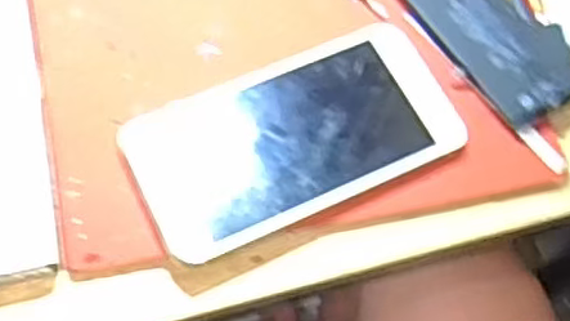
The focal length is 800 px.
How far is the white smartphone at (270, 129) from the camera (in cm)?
39.4
